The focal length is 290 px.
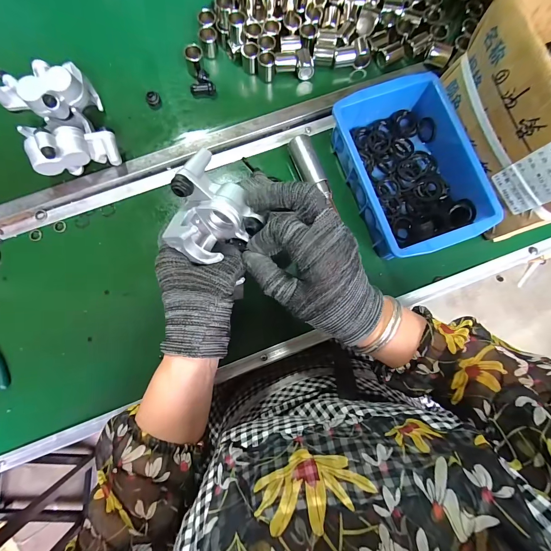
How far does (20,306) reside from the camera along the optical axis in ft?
1.19

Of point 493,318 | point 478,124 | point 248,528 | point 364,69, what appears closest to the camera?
point 248,528

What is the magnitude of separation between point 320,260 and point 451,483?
0.492ft

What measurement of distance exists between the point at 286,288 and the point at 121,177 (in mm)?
291

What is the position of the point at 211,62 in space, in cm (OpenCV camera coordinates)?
(-9.2, -30.4, 41.8)

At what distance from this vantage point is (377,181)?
385 mm

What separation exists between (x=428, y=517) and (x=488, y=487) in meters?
0.04

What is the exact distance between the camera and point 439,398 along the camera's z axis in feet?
0.87

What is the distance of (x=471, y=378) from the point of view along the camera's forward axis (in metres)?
0.25

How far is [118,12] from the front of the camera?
0.45 m

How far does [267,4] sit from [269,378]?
0.51m

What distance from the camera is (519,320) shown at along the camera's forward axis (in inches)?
44.90

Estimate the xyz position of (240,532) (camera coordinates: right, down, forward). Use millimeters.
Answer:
(-20, 147, 168)

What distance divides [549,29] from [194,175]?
0.46m

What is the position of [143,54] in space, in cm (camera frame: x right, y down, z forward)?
(-19.0, -31.9, 42.2)

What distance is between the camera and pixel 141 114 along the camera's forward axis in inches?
15.76

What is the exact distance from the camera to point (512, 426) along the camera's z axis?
0.21 m

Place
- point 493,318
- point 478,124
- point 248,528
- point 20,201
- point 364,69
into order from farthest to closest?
point 493,318
point 364,69
point 20,201
point 478,124
point 248,528

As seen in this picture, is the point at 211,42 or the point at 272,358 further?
the point at 211,42

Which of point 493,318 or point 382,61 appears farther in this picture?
point 493,318

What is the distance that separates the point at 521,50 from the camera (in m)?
0.27

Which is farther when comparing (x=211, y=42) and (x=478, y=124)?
(x=211, y=42)

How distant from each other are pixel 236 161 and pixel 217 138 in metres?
0.04
